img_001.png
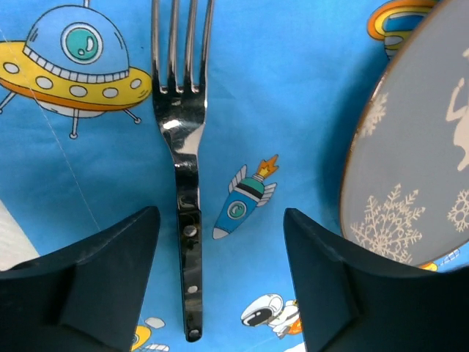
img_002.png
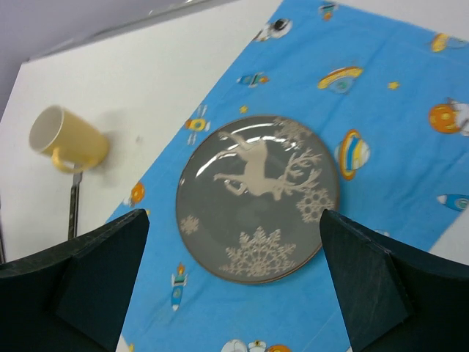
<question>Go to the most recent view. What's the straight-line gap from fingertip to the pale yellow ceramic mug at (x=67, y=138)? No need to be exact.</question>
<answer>The pale yellow ceramic mug at (x=67, y=138) is 39 centimetres away.</answer>
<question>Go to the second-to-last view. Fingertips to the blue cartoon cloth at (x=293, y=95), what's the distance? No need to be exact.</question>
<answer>I estimate 7 centimetres.</answer>
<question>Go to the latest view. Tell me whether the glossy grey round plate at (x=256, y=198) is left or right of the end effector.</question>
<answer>Looks like right.</answer>
